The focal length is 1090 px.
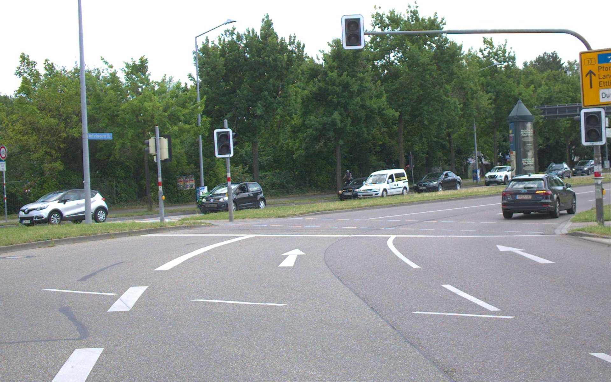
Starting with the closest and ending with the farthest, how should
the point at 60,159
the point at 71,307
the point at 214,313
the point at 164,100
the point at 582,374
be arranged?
1. the point at 582,374
2. the point at 214,313
3. the point at 71,307
4. the point at 164,100
5. the point at 60,159

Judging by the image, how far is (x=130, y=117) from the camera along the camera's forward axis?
2147 inches

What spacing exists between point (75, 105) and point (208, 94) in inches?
274

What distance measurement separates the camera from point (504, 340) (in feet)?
31.9

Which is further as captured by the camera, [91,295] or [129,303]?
[91,295]

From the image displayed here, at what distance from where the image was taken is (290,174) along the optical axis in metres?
77.4

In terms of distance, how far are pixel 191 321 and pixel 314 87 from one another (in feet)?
205

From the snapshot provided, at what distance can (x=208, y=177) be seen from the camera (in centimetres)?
6891

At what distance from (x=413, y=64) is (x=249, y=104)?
58.4ft

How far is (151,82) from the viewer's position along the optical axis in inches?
2195

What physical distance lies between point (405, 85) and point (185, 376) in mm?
70581

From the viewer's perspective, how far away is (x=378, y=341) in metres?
9.83

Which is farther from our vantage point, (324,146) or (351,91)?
(324,146)

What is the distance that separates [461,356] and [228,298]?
17.3ft

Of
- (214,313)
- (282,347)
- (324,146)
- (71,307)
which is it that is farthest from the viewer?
(324,146)

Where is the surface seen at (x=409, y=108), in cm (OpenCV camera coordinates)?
(752, -556, 7748)

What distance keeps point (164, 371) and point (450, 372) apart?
223cm

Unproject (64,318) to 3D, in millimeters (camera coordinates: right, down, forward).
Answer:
(-2640, 1446, 12052)

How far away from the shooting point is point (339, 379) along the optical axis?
26.3 ft

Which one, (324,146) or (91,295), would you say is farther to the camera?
(324,146)

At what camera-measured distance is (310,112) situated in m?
74.0

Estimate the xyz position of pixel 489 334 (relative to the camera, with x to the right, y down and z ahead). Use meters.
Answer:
(1.71, 1.35, 10.03)

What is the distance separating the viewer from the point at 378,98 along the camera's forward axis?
73.5 meters
